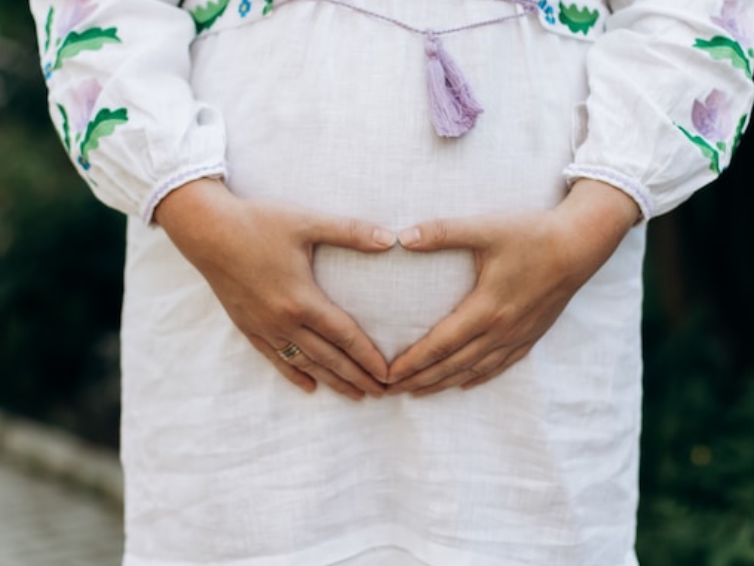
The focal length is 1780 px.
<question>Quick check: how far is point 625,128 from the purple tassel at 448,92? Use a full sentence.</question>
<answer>The distance from point 625,128 to the purple tassel at 448,92 is 0.12m.</answer>
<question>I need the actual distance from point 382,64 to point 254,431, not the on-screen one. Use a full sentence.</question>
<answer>Point 254,431 lies at a distance from point 382,64 of about 0.27m.</answer>
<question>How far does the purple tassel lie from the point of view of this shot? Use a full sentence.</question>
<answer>The camera sees the purple tassel at a depth of 1.20m.</answer>
